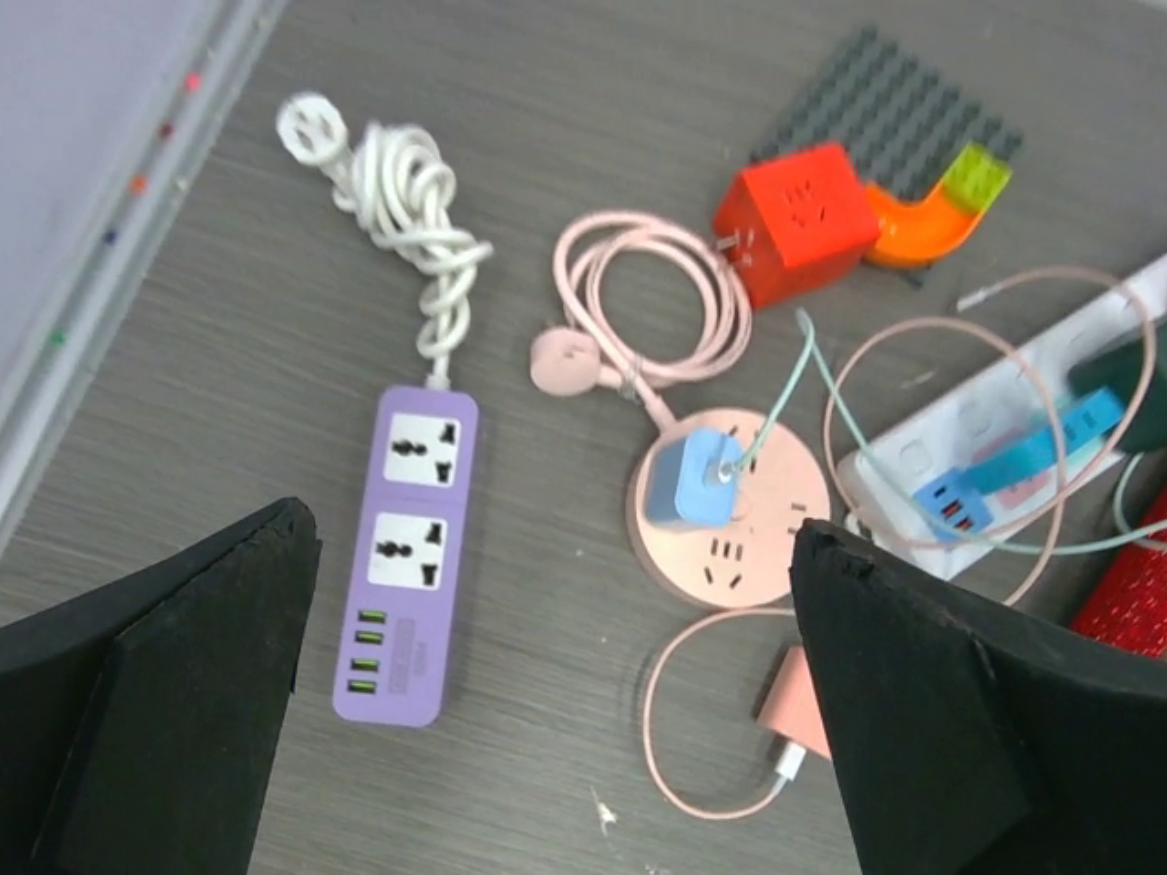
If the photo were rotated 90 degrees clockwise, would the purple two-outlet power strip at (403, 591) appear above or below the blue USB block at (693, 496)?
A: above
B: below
A: above
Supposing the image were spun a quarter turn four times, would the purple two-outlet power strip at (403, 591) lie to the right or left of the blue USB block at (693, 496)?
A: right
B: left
B: left
